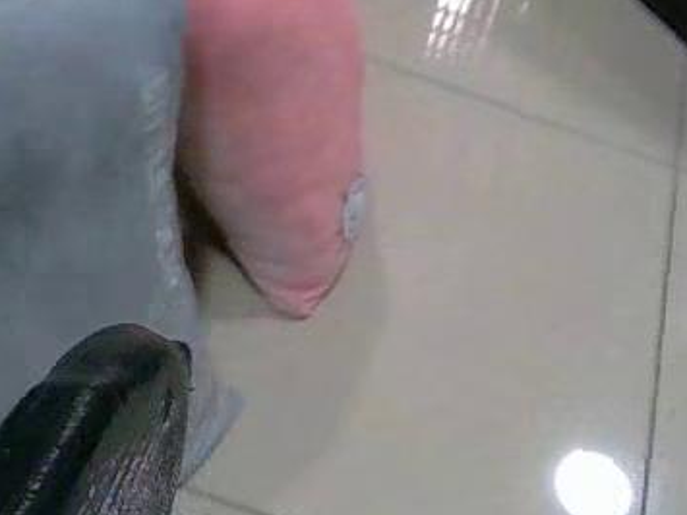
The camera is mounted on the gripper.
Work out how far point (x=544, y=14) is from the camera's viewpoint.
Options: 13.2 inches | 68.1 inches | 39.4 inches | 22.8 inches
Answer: 39.4 inches
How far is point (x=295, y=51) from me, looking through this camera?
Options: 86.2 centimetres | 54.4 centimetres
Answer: 54.4 centimetres
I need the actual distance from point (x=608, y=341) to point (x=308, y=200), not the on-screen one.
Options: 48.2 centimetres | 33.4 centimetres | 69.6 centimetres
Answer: 33.4 centimetres
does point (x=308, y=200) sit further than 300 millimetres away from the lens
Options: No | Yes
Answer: Yes
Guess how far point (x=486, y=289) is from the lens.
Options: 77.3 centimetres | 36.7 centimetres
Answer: 77.3 centimetres
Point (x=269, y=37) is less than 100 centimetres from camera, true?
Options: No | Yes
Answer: Yes
